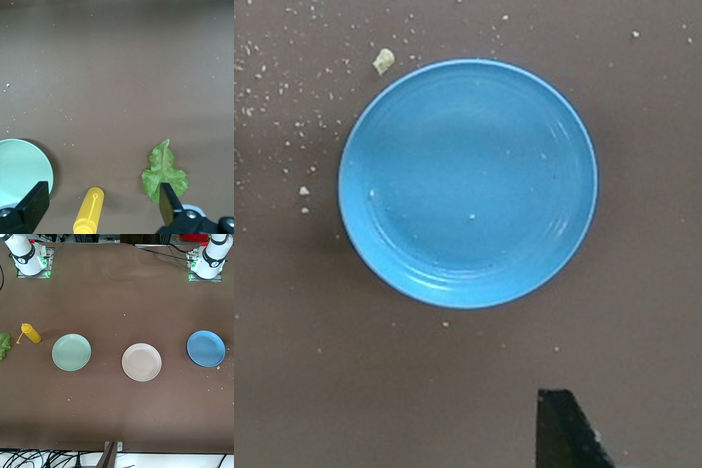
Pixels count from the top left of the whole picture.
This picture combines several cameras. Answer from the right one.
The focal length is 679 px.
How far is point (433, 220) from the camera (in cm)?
54.6
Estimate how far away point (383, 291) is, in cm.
56.5
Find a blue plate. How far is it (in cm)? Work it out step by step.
Position in the image: (470, 180)
Edge pixels: (337, 184), (598, 184)
Span in the image = 598 - 337 = 261 px
Real span ~ 20.0 cm
Depth = focal length * real span / span in the image = 679 * 20.0 / 261 = 52.0 cm
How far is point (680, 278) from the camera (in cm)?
56.0
